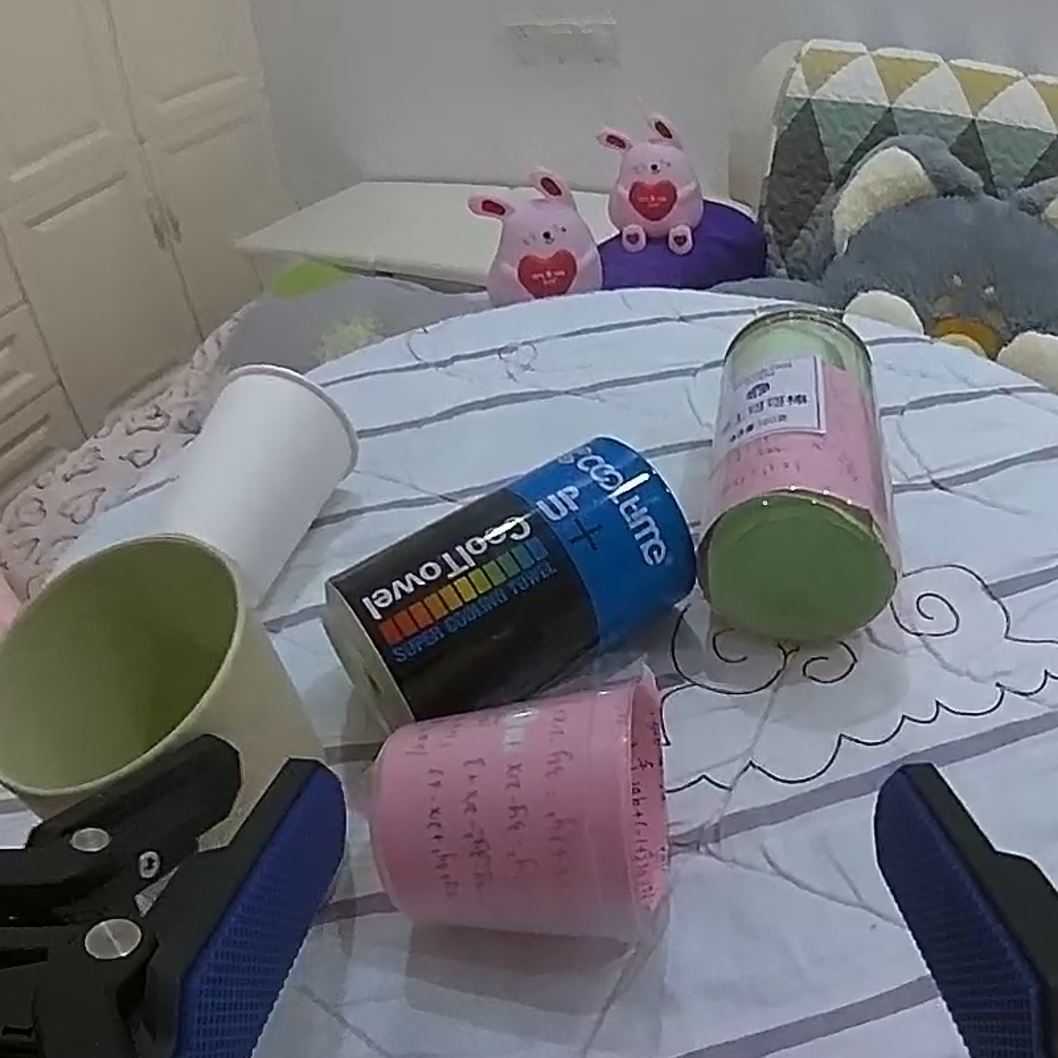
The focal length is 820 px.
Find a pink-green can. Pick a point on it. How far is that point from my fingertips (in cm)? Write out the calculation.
Where the fingertips would meet: at (613, 785), depth ~ 12.9 cm
Pink-green can: at (796, 493), depth ~ 23.7 cm
Ahead = object depth - fingertip depth = 23.7 - 12.9 = 10.8 cm
Right of the fingertips ~ 5.5 cm
Down from the fingertips ~ -5.6 cm
Straight-line distance = sqrt(ahead**2 + right**2 + down**2) = sqrt(10.8**2 + 5.5**2 + (-5.6)**2) = 13.4 cm
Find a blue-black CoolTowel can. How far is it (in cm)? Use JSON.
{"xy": [520, 574], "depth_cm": 23.5}
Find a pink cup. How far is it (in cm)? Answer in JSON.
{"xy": [532, 819], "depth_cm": 17.7}
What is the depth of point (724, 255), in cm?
92.3
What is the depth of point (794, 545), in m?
0.244
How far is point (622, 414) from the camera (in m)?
0.389
